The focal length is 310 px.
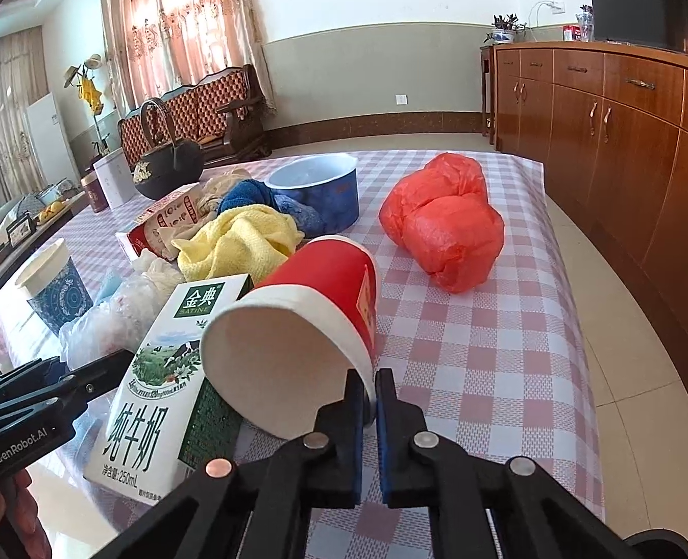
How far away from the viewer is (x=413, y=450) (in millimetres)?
70

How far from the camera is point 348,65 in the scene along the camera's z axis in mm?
2071

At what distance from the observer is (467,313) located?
16.7 centimetres

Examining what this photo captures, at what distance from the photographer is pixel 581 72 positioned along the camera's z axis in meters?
0.716

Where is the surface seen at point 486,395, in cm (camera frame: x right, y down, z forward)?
(6.4, 5.2, 12.5)

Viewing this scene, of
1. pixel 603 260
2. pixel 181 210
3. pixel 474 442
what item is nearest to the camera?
pixel 474 442

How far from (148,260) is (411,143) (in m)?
2.246

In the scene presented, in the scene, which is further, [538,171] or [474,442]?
[538,171]

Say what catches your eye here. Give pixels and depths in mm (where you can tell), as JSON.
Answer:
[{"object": "red bag", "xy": [444, 224], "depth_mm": 167}, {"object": "milk carton", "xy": [158, 384], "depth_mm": 113}, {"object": "checked desk", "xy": [490, 354], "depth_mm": 142}, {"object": "red cup", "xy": [312, 321]}, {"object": "cabinets", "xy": [669, 159]}]

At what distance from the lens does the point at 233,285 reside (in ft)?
0.541

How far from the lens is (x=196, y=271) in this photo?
0.617 ft

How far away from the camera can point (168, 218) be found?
298 mm

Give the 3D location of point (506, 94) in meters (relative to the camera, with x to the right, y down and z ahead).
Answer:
(0.955, -1.147, 1.479)

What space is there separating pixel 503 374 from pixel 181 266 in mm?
205

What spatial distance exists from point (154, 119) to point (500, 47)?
2.879 metres

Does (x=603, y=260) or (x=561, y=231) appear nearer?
(x=603, y=260)

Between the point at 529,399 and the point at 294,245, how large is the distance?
0.536 ft

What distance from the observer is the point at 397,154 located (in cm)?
42.7
